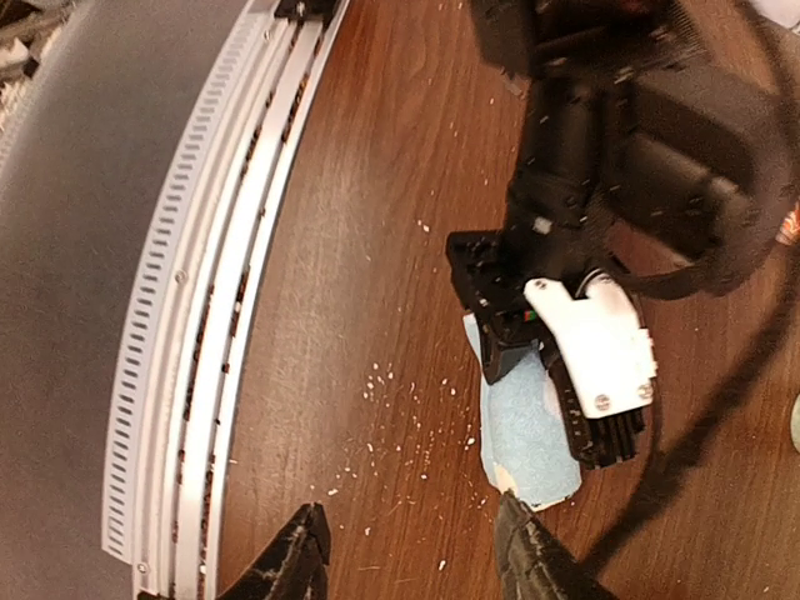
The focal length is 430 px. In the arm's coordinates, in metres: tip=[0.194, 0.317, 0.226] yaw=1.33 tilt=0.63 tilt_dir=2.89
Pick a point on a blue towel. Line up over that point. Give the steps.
Blue towel: at (526, 456)
Where the gripper would land: (411, 433)
Gap right in the picture ~ 0.072 m
Gap up in the picture ~ -0.013 m
Picture right, in the arm's axes = (cos(yaw), sin(yaw)) = (cos(1.33), sin(1.33)) = (0.238, 0.971)
Picture up, in the arm's axes = (-sin(yaw), cos(yaw)) = (-0.971, 0.238)
Move = gap right * picture right + gap up * picture up = 0.072 * (0.238, 0.971) + (-0.013) * (-0.971, 0.238) = (0.030, 0.067) m
Goal = tip + move = (0.194, 0.317) + (0.030, 0.067) = (0.224, 0.384) m
Distance to move = sqrt(0.030**2 + 0.067**2) = 0.073 m
Lined up to begin with (within 0.02 m)? 0.073 >= 0.02, so no
